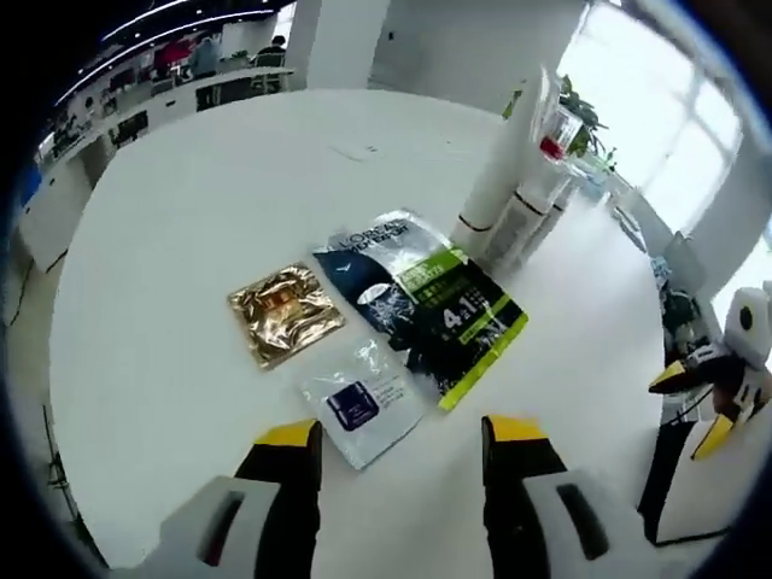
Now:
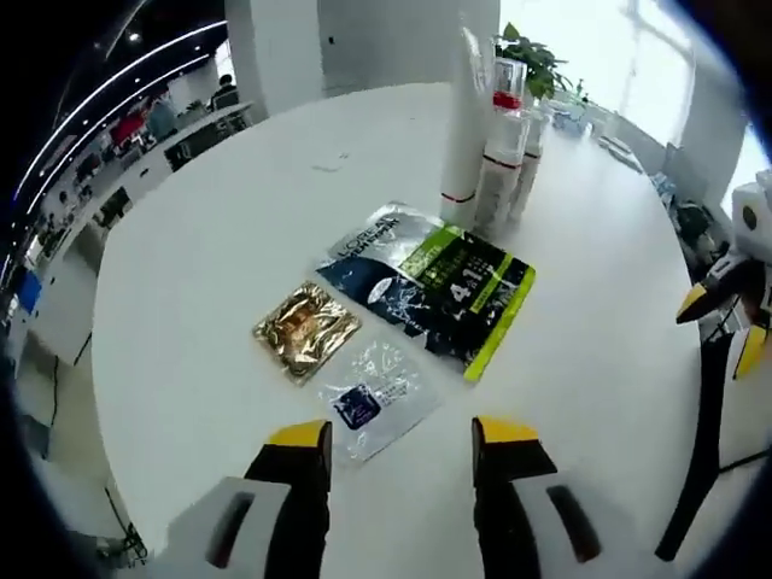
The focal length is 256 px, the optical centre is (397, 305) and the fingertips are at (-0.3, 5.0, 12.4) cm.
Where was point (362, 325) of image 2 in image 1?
[346, 324]
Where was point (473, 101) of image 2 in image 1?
[524, 141]
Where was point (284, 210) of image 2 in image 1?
[295, 182]
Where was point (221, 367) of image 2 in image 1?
[187, 325]
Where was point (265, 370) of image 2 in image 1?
[234, 344]
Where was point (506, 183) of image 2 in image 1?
[527, 227]
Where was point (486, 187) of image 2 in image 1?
[507, 224]
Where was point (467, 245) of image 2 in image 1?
[469, 274]
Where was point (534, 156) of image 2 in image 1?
[560, 209]
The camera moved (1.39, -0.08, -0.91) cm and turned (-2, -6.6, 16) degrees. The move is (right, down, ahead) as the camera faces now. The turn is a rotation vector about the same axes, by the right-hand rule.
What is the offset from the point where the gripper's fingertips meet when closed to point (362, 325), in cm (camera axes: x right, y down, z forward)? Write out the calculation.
Same point in image 1: (346, 324)
Lens distortion: small
With the camera's turn undone = (346, 324) rotated by (2, 6.6, -16) degrees = (382, 324)
Parallax in x = 382 − 362 = 20 px
Pixels from centre = 382 − 397 = -15 px
Depth = (focal length × move right − pixels from centre × move ahead) ÷ parallax = (256 × 1.39 − (-15) × (-0.91)) ÷ 20 = (355.84 − 13.65) ÷ 20 = 342.19 ÷ 20 = 17.1 cm
Right of the camera = (x − centre x) × depth ÷ focal length = (362 − 397) × 17.1 ÷ 256 = -2.3 cm
Down from the camera = (y − centre y) × depth ÷ focal length = (325 − 305) × 17.1 ÷ 256 = 1.3 cm
Offset = (right, down, depth) − fingertips = (-2.3, 1.3, 17.1) − (-0.3, 5.0, 12.4) = (-2.0, -3.7, 4.7) cm
Between the fingers? no
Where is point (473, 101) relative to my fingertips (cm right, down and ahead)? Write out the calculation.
Same point in image 1: (524, 141)
Lens distortion: significant, but it mostly cancels in the depth
With the camera's turn undone = (524, 141) rotated by (2, 6.6, -16) degrees = (509, 83)
Parallax in x = 509 − 473 = 36 px
Pixels from centre = 509 − 397 = 112 px
Depth = (focal length × move right − pixels from centre × move ahead) ÷ parallax = (256 × 1.39 − 112 × (-0.91)) ÷ 36 = (355.84 − (-101.92)) ÷ 36 = 457.76 ÷ 36 = 12.7 cm
Right of the camera ≈ 5.2 cm
Down from the camera ≈ -13.9 cm
Offset = (right, down, depth) − fingertips = (5.2, -13.9, 12.7) − (-0.3, 5.0, 12.4) = (5.5, -18.9, 0.3) cm
Between the fingers? no
